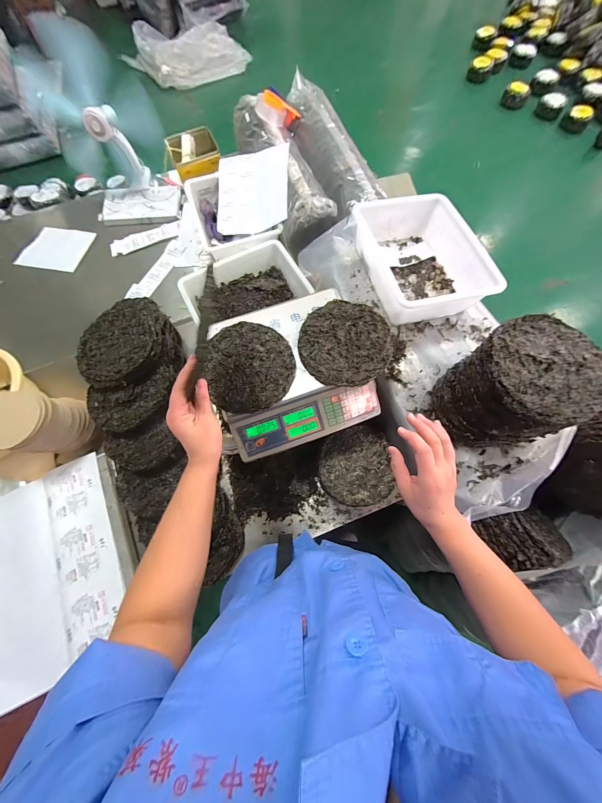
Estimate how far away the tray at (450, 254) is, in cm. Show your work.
Endpoints: (400, 197), (451, 316)
True span ≈ 34.7 cm
Apparent span = √((451 - 400)² + (316 - 197)²) = 129 px
Focal length ≈ 270 px
Distance from the camera = focal length × true span / apparent span = 270 × 34.7 / 129 = 72.6 cm
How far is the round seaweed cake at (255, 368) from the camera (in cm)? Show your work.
Endpoints: (243, 321), (243, 414)
True span ≈ 19.3 cm
Apparent span = 414 - 321 = 93 px
Distance from the camera = focal length × true span / apparent span = 270 × 19.3 / 93 = 56.0 cm
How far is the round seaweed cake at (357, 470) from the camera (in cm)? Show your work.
Endpoints: (357, 425), (357, 507)
True span ≈ 20.9 cm
Apparent span = 507 - 425 = 82 px
Distance from the camera = focal length × true span / apparent span = 270 × 20.9 / 82 = 68.8 cm
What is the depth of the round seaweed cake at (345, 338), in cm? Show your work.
Endpoints: (297, 343), (393, 343)
True span ≈ 20.3 cm
Apparent span = 393 - 297 = 96 px
Distance from the camera = focal length × true span / apparent span = 270 × 20.3 / 96 = 57.1 cm
